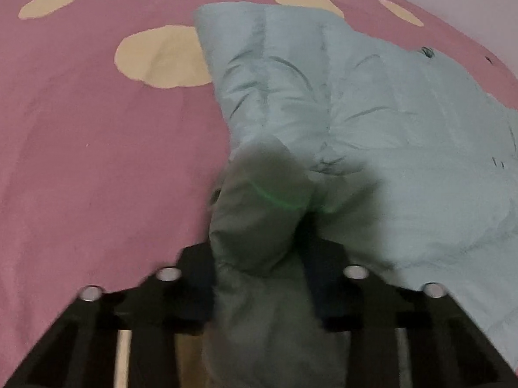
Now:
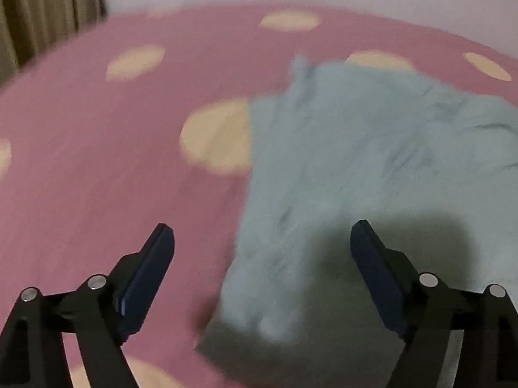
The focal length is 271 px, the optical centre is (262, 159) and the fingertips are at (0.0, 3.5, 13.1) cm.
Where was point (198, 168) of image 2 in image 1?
[141, 89]
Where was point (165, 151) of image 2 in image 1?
[100, 75]
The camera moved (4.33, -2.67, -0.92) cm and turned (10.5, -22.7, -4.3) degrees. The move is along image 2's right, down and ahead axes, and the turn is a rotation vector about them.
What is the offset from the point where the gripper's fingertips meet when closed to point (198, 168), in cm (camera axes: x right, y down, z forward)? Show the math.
In image 1: (141, 89)
Lens distortion: too large to triangulate
Depth by eye ≈ 21.5 cm
Right of the camera = (x - centre x) * depth / focal length = (198 - 262) * 21.5 / 271 = -5.1 cm
Down from the camera = (y - centre y) * depth / focal length = (168 - 159) * 21.5 / 271 = 0.7 cm
Offset = (right, down, depth) - fingertips = (-5.1, 0.7, 21.5) - (0.0, 3.5, 13.1) = (-5.1, -2.8, 8.4) cm
Is that point where the fingertips would close? no
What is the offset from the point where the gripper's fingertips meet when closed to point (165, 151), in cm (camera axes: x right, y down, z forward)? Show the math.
In image 1: (100, 75)
Lens distortion: too large to triangulate
Depth by eye ≈ 22.9 cm
Right of the camera ≈ -8.7 cm
Down from the camera ≈ -0.7 cm
Offset = (right, down, depth) - fingertips = (-8.7, -0.7, 22.9) - (0.0, 3.5, 13.1) = (-8.7, -4.2, 9.8) cm
Is that point where the fingertips would close? no
